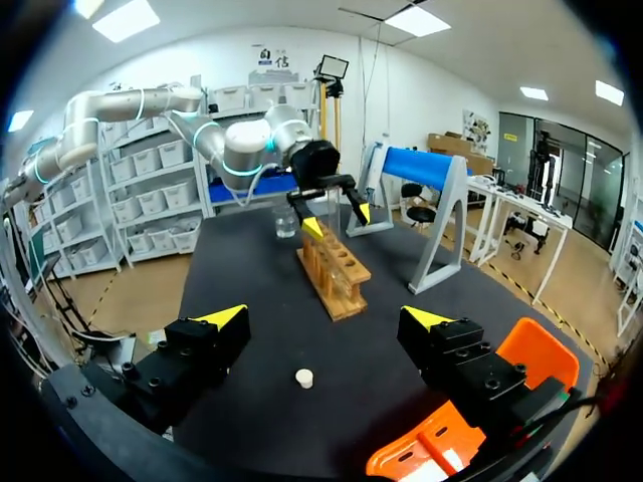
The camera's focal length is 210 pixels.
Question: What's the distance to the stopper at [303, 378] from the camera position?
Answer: 22.6 cm

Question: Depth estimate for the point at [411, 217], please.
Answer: 189.0 cm

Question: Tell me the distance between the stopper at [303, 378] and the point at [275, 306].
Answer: 17.5 cm

